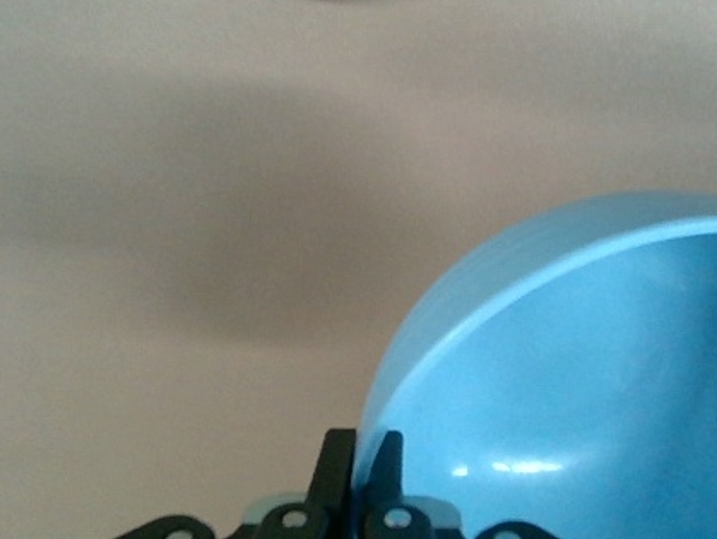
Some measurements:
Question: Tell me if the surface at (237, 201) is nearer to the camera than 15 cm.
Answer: No

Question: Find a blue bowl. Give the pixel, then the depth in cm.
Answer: (673, 408), 18.7 cm

